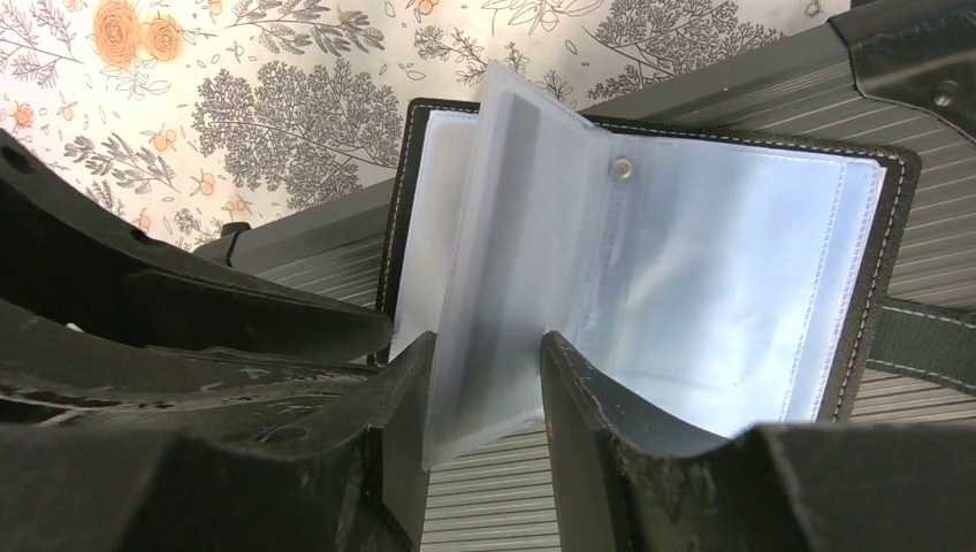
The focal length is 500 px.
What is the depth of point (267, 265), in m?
0.21
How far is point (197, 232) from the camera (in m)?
0.35
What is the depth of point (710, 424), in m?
0.15
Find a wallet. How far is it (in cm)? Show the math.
Position in the image: (689, 246)
Edges: (384, 249), (866, 351)
Apparent span = √((866 − 384)² + (351 − 249)²) = 493 px
Physical span ≈ 15.2 cm
Distance from the camera = focal length × physical span / apparent span = 500 × 15.2 / 493 = 15.4 cm
